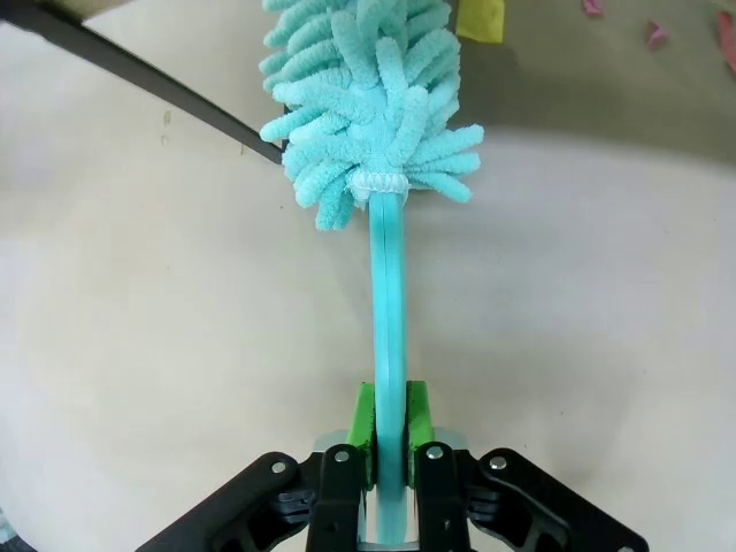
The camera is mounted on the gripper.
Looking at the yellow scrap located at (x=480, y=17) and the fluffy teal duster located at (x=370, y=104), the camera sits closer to the fluffy teal duster.
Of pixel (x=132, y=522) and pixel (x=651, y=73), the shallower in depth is pixel (x=651, y=73).
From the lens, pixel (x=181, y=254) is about 22.3 cm away.
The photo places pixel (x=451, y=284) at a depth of 20.1 cm.
